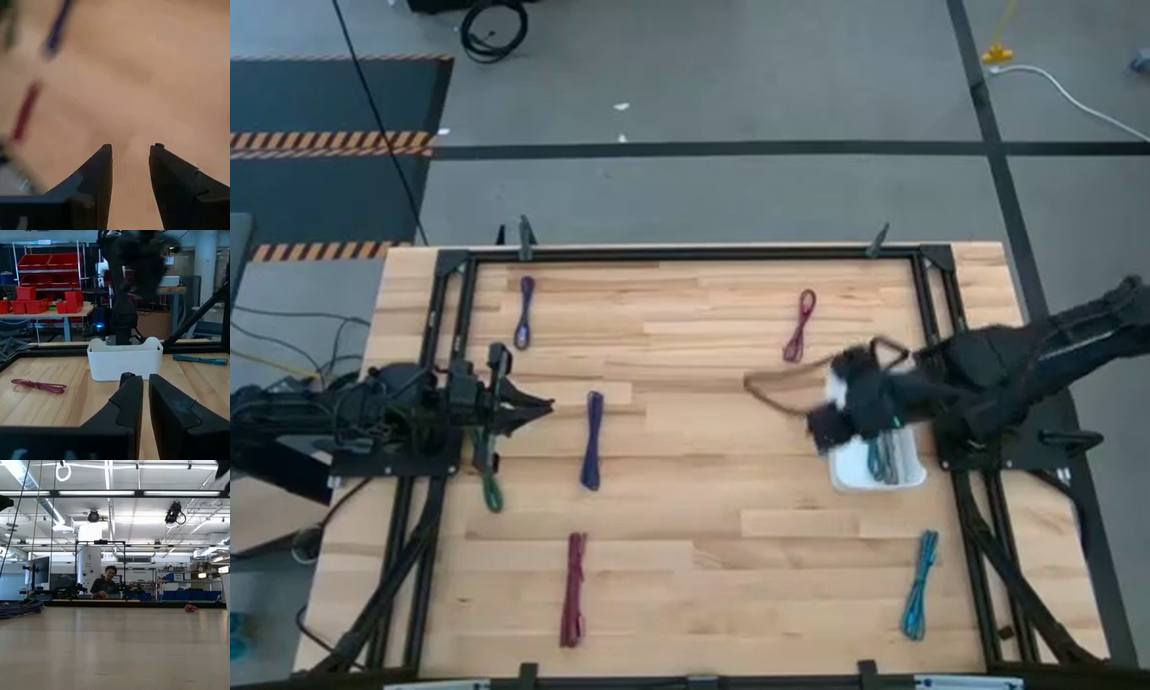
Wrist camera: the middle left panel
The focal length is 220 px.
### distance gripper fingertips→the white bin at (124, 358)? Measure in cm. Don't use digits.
forty-four centimetres

